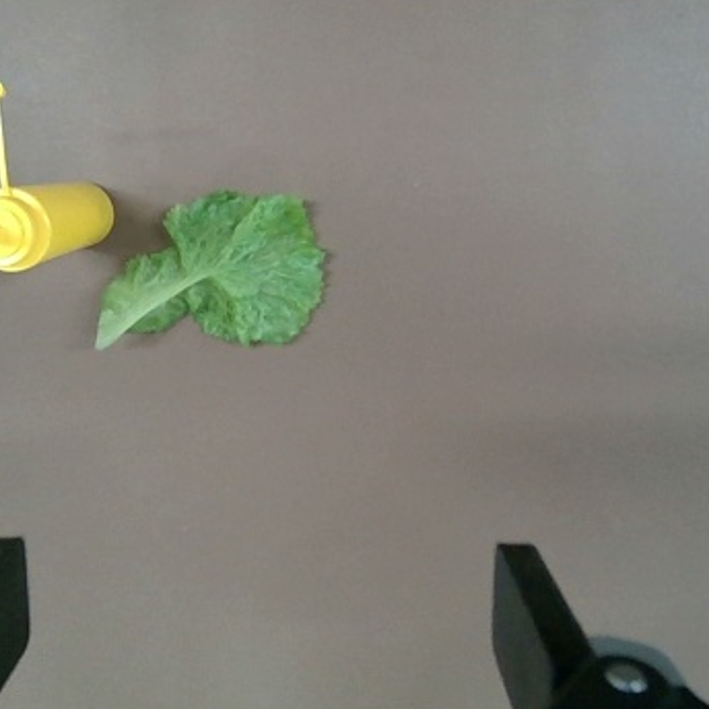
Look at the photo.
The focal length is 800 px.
Suppose a robot labels objects in order along a horizontal pass, and the green lettuce leaf located at [244, 262] gets an earlier label than the yellow squeeze bottle located at [19, 225]. Did it start at the left or right?
Right
Suppose I flip the picture like a mirror. Where does the yellow squeeze bottle located at [19, 225] land relative to the green lettuce leaf located at [244, 262]: right or left?
Right
